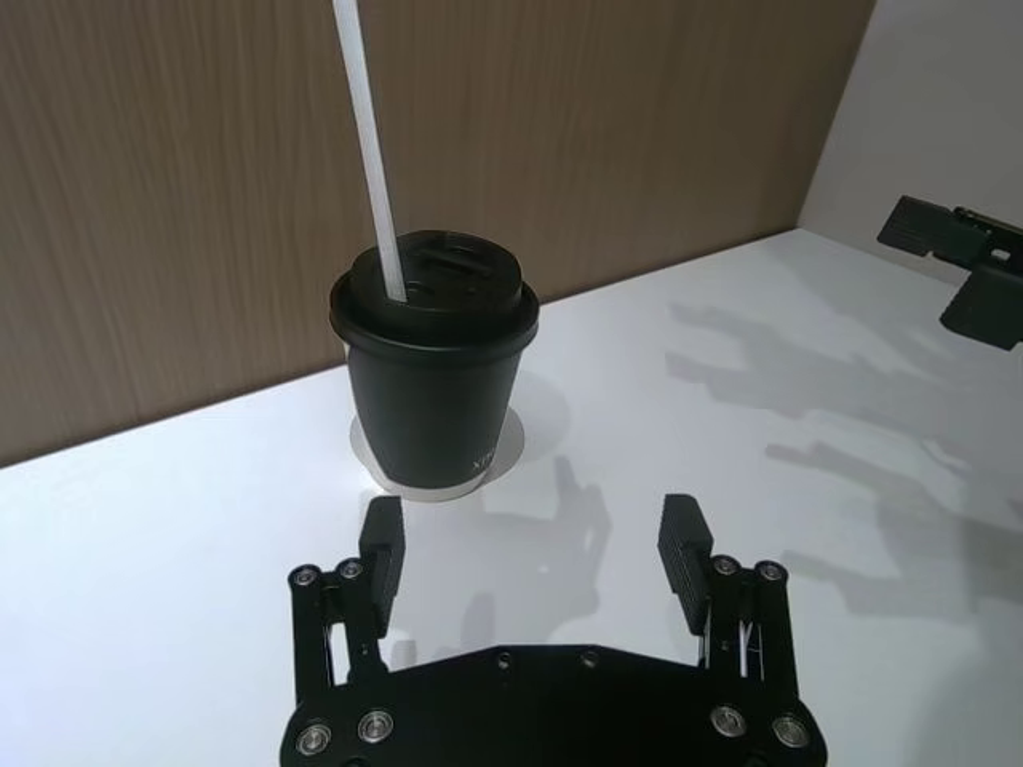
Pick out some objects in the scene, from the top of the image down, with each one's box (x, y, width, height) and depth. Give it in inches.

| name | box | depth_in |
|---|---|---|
| white straw | [332, 0, 76, 302] | 7.8 |
| black coffee cup | [331, 230, 208, 270] | 9.7 |

